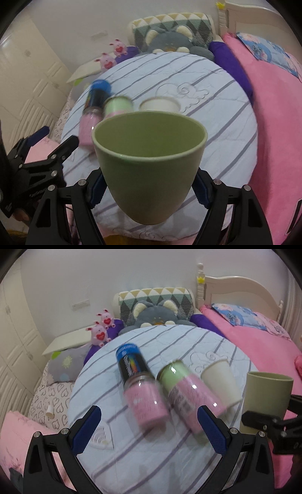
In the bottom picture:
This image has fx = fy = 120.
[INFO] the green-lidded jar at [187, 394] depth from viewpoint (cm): 17
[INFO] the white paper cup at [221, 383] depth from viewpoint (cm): 18
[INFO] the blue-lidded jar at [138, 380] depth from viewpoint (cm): 19
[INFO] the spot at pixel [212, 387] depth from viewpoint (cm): 19
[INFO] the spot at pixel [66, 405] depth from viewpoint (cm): 71
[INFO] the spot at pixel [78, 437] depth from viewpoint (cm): 6
